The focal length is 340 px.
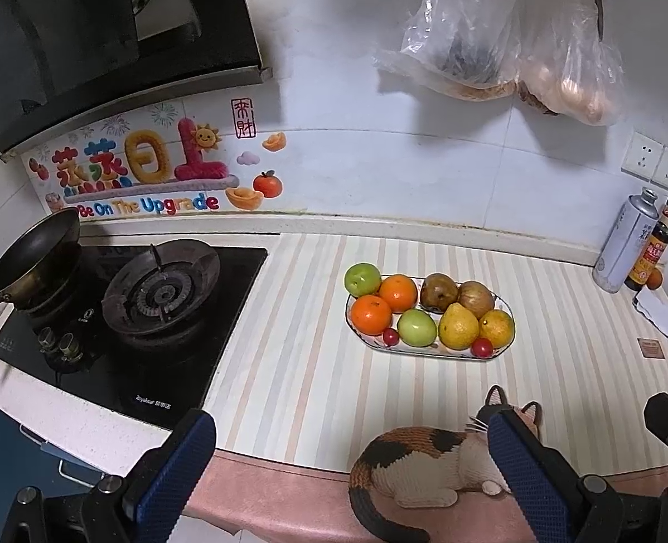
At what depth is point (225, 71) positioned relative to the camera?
17.11 inches

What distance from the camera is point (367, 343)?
486mm

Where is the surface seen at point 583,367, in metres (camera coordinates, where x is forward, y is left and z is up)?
(0.452, -0.425, -0.151)

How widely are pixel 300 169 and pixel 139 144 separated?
1.240 ft

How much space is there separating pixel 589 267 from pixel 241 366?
2.520ft

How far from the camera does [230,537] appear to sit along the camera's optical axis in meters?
0.862

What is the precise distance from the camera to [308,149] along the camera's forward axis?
615mm

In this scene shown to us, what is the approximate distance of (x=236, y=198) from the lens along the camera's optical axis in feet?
2.345

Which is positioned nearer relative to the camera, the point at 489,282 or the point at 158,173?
the point at 489,282

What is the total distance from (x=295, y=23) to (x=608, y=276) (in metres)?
0.771

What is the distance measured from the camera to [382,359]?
49.7cm

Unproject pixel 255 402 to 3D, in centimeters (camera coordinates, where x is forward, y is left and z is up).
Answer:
(45.2, 11.3, -18.4)

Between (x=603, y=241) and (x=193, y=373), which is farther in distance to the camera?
(x=603, y=241)

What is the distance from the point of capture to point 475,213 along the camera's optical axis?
64.5 centimetres

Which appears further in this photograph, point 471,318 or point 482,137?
point 482,137

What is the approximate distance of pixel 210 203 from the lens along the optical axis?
2.411 ft

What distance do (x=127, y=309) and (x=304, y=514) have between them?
48.0 cm

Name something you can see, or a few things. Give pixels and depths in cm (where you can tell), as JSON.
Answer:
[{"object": "bench", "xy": [292, 380], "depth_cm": 47.7}, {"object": "yellow pear", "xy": [458, 326], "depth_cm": 45.9}, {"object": "oval plate", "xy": [507, 308]}, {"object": "green apple", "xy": [363, 279], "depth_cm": 52.5}]
